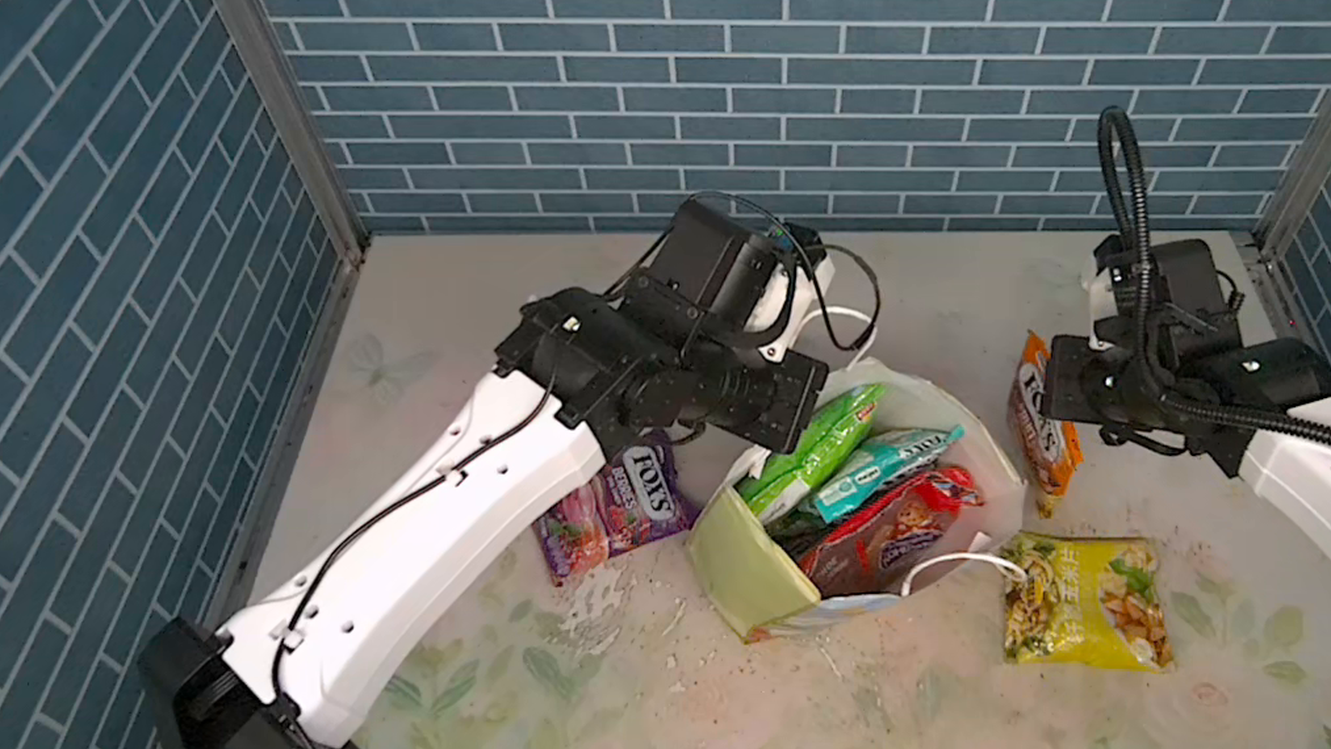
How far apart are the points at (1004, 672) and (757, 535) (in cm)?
34.2
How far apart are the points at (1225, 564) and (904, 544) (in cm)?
32.4
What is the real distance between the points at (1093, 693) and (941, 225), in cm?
61.4
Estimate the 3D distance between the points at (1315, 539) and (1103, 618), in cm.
37.7
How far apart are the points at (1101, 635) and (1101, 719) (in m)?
0.07
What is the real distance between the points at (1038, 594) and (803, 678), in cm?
23.2
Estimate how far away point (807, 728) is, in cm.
85.9
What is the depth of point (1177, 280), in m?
0.62
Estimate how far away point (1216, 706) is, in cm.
87.4
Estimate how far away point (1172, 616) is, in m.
0.93
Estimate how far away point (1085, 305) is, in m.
1.18
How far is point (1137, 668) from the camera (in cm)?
87.3
